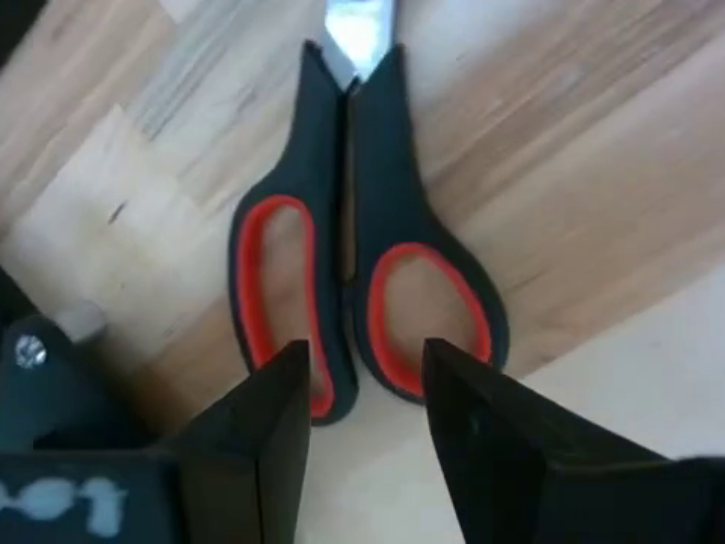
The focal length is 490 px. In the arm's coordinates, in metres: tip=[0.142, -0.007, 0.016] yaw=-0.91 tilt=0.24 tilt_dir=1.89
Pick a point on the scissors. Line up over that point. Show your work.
Scissors: at (358, 248)
Spot straight below the gripper: (384, 325)
Gap right in the picture: about -0.008 m
Gap up in the picture: about 0.021 m
Picture right, in the arm's axes = (cos(yaw), sin(yaw)) = (cos(-0.91), sin(-0.91)) = (0.614, -0.790)
Picture up, in the arm's axes = (-sin(yaw), cos(yaw)) = (0.790, 0.614)
Move = gap right * picture right + gap up * picture up = -0.008 * (0.614, -0.790) + 0.021 * (0.790, 0.614) = (0.012, 0.019) m
Goal = tip + move = (0.142, -0.007) + (0.012, 0.019) = (0.154, 0.012) m
Length of the move = sqrt(0.012^2 + 0.019^2) = 0.022 m
Lined up before moving (within 0.02 m)? 0.022 >= 0.02, so no
